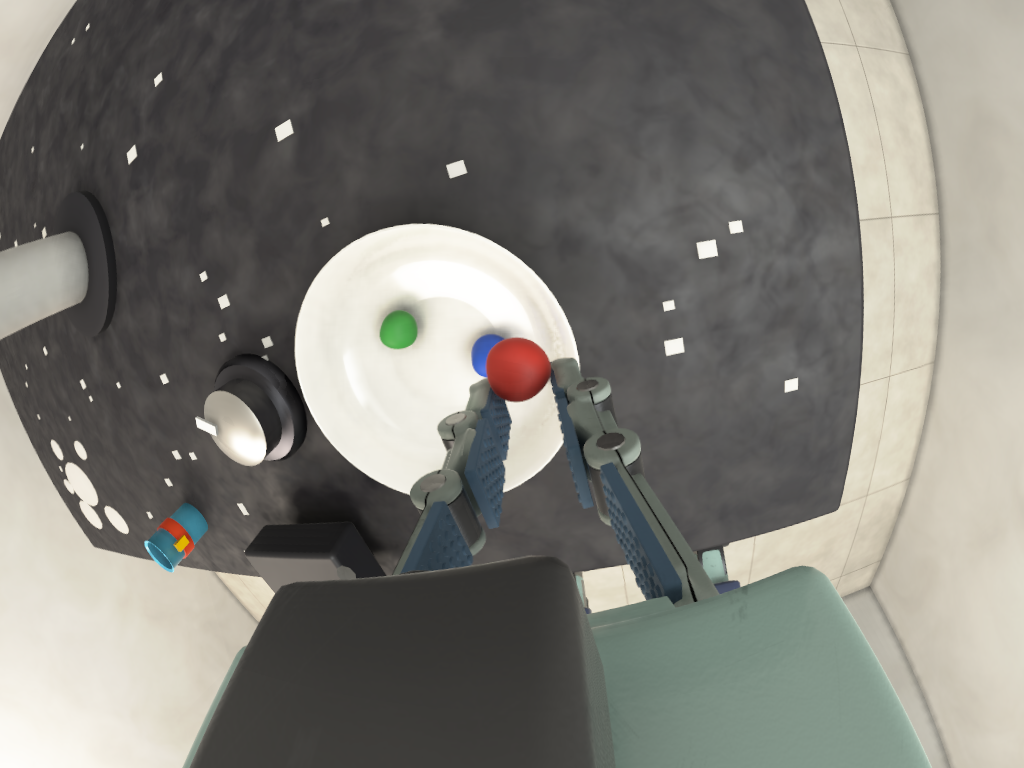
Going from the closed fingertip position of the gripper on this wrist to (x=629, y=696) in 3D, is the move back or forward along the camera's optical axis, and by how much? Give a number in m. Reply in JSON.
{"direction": "back", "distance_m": 0.138}

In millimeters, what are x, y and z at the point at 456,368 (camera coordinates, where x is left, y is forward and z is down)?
(40, 299, -11)

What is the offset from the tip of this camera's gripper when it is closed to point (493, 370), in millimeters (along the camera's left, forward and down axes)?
(15, -6, -18)

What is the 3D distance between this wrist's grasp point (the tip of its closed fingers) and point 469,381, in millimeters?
137

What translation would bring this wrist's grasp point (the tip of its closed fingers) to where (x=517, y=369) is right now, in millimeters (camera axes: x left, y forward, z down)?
(5, -11, -18)

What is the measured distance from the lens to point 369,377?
303mm

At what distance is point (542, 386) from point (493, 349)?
25 millimetres

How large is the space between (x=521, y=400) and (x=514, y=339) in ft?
0.082

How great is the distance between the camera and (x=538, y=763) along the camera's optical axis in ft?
0.052

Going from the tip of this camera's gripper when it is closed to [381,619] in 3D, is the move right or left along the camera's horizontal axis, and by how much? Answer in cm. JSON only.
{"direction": "left", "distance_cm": 1.8}

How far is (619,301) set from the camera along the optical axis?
0.892 ft

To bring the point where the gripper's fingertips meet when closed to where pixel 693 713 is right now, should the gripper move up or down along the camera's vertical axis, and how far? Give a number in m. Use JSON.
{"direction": "down", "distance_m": 0.021}

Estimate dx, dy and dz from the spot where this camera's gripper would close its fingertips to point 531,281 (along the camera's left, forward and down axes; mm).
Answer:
(-4, 55, -69)

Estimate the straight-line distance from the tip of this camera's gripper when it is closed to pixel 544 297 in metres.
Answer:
0.085

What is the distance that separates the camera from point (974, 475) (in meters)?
0.698

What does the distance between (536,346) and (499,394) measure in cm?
2.5

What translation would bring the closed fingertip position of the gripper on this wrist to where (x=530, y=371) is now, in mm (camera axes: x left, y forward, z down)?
(0, -11, -17)

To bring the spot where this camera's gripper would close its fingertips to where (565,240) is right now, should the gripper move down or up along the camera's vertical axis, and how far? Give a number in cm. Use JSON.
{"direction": "up", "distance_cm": 10.6}

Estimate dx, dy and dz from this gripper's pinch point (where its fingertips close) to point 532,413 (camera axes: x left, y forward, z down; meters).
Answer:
(-0.007, 0.120, 0.009)

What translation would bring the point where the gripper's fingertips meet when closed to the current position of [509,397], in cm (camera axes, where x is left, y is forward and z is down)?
(0.8, -0.4, -0.7)
